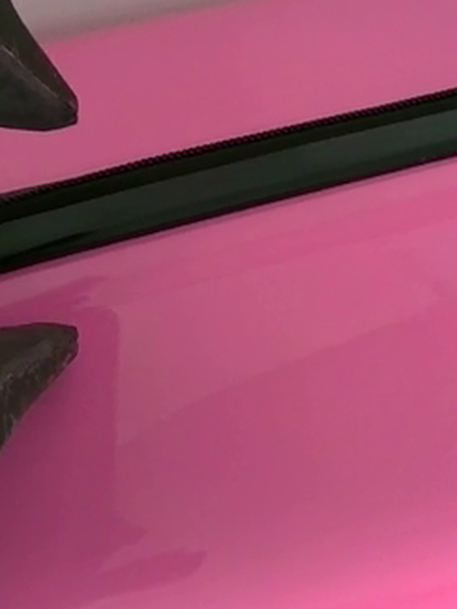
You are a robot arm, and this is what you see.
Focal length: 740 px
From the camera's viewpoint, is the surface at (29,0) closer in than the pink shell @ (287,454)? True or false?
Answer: false
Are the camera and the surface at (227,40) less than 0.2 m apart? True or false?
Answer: false
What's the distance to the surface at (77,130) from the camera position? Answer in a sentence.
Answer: It's about 0.196 m away.
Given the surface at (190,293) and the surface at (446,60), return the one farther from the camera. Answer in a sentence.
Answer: The surface at (446,60) is more distant.
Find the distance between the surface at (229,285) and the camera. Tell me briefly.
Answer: 0.159 m, roughly.
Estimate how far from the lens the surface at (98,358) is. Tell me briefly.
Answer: 0.147 m or so.
